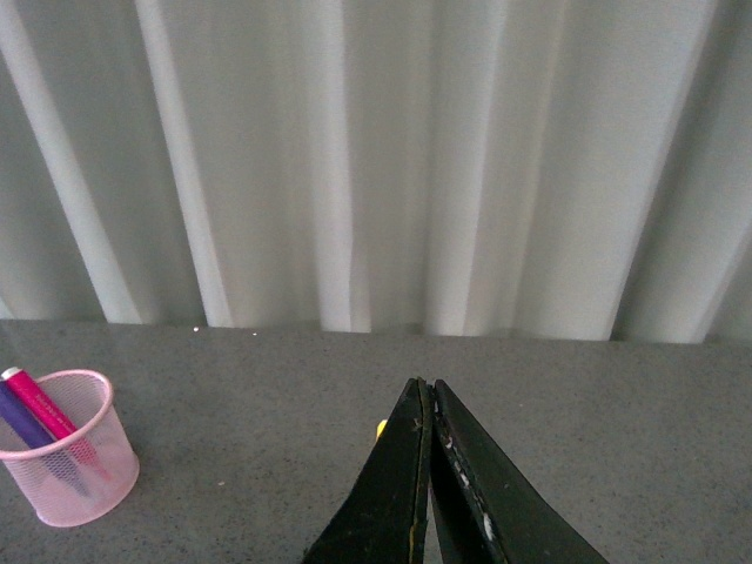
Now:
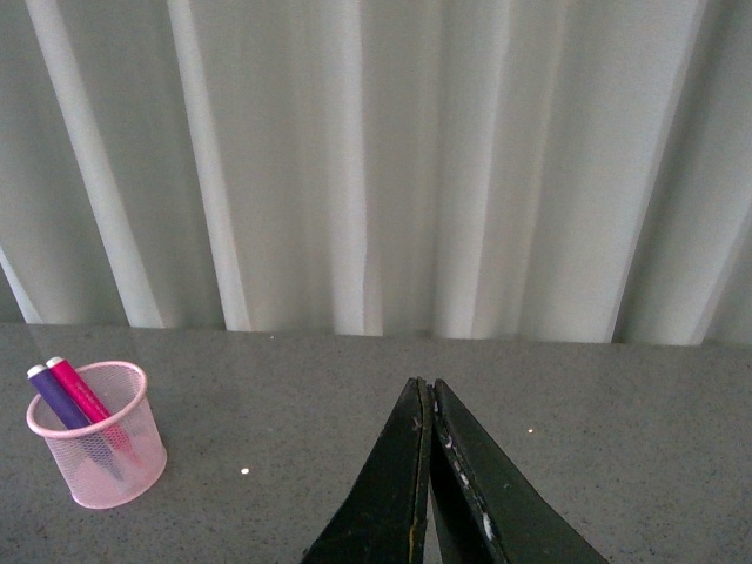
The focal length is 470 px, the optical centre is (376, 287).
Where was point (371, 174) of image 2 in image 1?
[357, 164]
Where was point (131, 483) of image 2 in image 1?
[98, 499]
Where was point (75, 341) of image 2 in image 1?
[48, 338]
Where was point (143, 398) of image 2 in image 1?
[110, 410]
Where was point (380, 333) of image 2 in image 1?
[368, 329]
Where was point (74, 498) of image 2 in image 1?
[38, 516]
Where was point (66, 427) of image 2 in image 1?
[26, 444]
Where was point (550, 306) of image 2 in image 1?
[546, 302]
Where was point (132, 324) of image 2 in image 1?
[108, 320]
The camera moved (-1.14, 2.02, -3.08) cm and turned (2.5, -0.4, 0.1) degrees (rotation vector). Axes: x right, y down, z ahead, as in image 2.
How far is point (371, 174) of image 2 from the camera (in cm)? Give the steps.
In image 1: (357, 164)
Lens distortion: small
With the camera's turn undone = (357, 164) rotated by (-2.5, 0.4, -0.1) degrees = (360, 186)
Disparity in y = 186 - 174 = 12 px
Pixels from centre = 186 - 287 = -101 px
Depth = (focal length · move down - pixels from centre · move ahead) / disparity = (470 · 2.02 - (-101) · (-3.08)) / 12 = (949.4 - 311.08) / 12 = 638.32 / 12 = 53.2 cm
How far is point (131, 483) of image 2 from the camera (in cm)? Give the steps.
In image 1: (98, 499)
Lens distortion: small
With the camera's turn undone = (98, 499) rotated by (-2.5, 0.4, -0.1) degrees = (97, 524)
Disparity in y = 524 - 483 = 41 px
Pixels from centre = 524 - 287 = 237 px
Depth = (focal length · move down - pixels from centre · move ahead) / disparity = (470 · 2.02 - 237 · (-3.08)) / 41 = (949.4 - (-729.96)) / 41 = 1679.36 / 41 = 41.0 cm
